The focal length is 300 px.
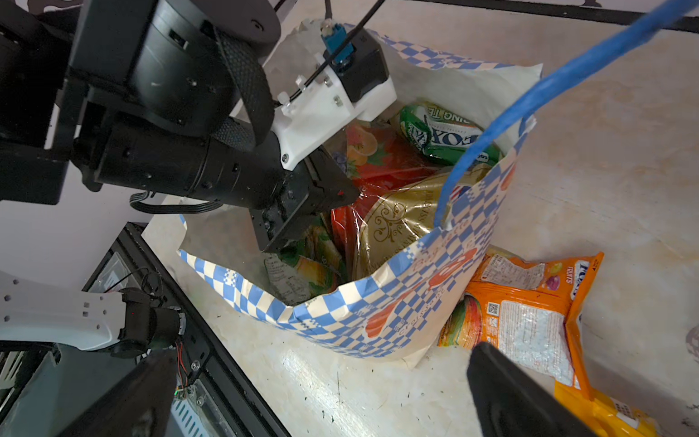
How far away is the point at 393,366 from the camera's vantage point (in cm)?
42.7

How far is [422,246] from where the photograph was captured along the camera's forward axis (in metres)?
0.188

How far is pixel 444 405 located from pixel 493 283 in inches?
5.92

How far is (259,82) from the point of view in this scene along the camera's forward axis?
5.01 inches

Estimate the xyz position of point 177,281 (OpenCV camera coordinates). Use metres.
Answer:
(-0.353, 0.118, 0.602)

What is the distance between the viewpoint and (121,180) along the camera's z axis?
0.500ft

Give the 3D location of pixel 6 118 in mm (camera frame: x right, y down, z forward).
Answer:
(-140, -38, 109)

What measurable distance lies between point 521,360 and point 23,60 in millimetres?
431

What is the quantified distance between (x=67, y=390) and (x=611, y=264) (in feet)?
3.142

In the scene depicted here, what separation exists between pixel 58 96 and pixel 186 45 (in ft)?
0.262

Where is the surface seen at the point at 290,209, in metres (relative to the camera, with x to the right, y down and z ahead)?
(-0.042, -0.007, 0.207)

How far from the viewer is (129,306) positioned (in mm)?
440

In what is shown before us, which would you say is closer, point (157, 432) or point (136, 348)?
point (157, 432)

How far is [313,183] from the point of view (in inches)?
7.89

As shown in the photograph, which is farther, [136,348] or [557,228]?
[136,348]

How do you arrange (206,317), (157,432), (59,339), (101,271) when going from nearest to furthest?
(157,432) → (59,339) → (206,317) → (101,271)

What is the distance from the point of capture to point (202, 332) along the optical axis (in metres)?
0.537

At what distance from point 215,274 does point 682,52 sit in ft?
1.984

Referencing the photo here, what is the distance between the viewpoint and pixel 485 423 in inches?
3.88

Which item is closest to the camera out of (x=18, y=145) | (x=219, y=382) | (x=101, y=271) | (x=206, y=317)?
(x=18, y=145)

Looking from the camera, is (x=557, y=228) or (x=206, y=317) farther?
(x=206, y=317)

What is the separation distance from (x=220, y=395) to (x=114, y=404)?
50.7cm

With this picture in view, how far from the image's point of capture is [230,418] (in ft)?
1.572
